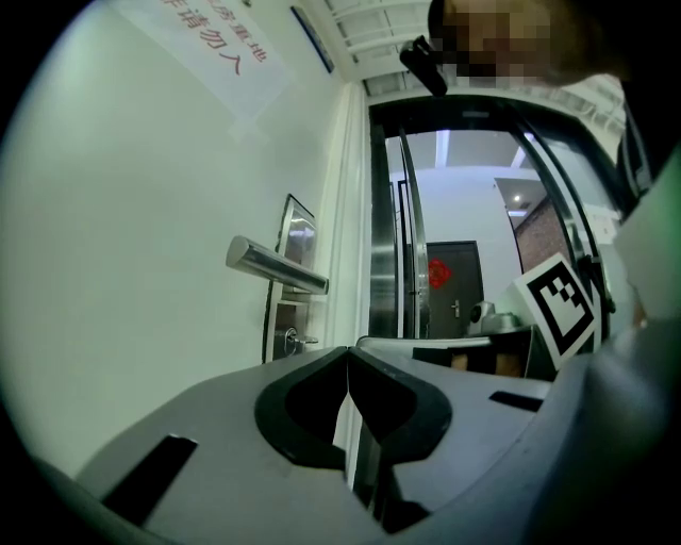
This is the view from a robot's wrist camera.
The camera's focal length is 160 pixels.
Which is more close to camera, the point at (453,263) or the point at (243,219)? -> the point at (243,219)
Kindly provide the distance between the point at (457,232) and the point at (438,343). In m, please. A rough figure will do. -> roughly 4.3 m
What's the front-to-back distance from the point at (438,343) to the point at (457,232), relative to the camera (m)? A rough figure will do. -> roughly 3.2 m
